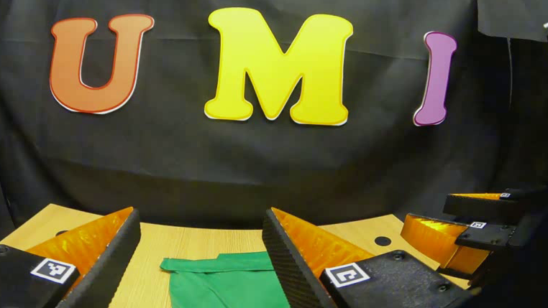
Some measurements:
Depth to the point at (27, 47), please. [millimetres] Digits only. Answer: 251
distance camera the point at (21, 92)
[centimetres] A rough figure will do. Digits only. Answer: 28
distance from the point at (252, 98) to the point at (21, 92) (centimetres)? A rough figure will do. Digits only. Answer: 59
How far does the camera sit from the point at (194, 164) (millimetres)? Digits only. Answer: 468
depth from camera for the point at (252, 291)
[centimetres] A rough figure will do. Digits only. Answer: 37
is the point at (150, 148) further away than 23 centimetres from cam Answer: yep
